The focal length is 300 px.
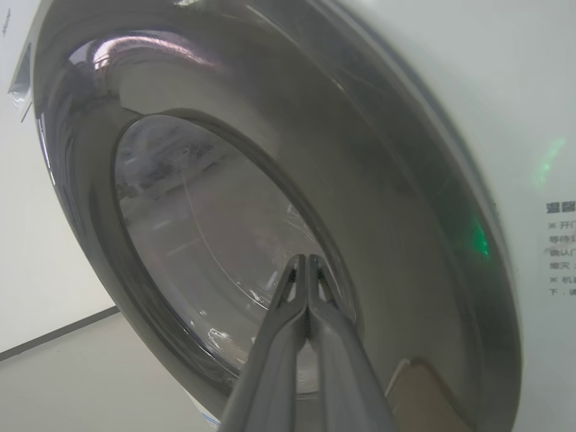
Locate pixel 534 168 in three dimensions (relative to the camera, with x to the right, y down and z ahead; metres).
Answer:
(0.104, -0.020, 0.121)

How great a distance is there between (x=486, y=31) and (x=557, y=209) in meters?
0.08

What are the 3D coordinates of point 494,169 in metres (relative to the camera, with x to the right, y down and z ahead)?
(0.094, -0.022, 0.134)

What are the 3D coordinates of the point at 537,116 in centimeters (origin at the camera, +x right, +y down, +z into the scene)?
(9.8, -4.0, 11.4)

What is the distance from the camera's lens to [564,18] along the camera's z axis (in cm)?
9.9

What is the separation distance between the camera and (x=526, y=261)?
141mm

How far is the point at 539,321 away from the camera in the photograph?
147mm

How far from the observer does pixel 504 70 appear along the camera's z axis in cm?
11.5

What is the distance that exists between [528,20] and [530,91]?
0.03 meters

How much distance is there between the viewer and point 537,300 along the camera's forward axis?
0.14 m

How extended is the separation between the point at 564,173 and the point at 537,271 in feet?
0.17

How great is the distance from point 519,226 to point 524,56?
73 millimetres

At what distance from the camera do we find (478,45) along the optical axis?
0.384 ft

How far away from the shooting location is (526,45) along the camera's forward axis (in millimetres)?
108

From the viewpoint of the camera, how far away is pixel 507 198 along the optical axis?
5.31 inches

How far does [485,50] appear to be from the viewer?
4.56 inches
